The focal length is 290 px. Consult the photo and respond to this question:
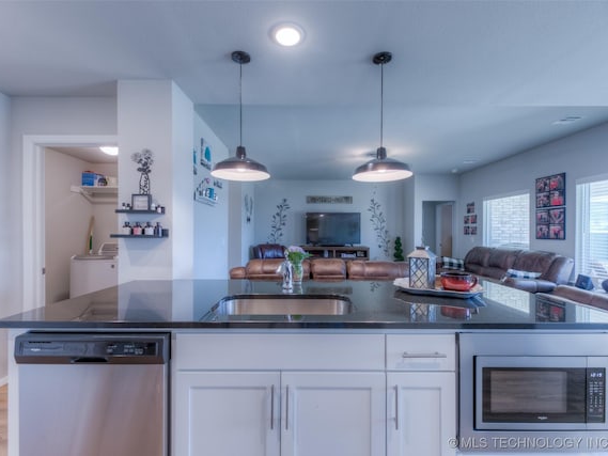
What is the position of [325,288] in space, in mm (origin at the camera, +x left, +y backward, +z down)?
(-127, -1766, 368)

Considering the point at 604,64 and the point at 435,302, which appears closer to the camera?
the point at 435,302

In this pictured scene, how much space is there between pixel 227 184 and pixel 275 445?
3.95 meters

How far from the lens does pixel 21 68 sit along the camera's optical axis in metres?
2.05

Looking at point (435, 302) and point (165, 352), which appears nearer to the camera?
point (165, 352)

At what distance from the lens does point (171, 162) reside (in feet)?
7.40

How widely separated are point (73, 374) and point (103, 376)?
115 mm

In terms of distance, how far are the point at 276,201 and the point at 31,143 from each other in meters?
5.29

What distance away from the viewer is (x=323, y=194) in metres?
7.54

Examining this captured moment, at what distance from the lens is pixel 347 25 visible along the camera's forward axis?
63.4 inches

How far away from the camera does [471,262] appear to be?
558 centimetres

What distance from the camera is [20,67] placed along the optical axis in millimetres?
2036

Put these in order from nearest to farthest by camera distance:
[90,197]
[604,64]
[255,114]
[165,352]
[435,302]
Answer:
[165,352] → [435,302] → [604,64] → [255,114] → [90,197]

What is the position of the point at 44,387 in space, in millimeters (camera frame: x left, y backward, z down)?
(976, -1087, 598)

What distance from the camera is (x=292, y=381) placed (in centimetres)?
113

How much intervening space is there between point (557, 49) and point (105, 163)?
207 inches

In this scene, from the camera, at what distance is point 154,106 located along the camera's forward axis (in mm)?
2238

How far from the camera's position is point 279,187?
7525 mm

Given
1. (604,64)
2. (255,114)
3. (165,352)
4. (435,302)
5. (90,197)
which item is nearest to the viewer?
(165,352)

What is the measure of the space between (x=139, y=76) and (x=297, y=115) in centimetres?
163

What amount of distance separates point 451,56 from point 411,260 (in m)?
1.35

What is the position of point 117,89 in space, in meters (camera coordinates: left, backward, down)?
(1.51, -2.34, -1.12)

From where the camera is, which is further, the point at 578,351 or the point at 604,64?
the point at 604,64
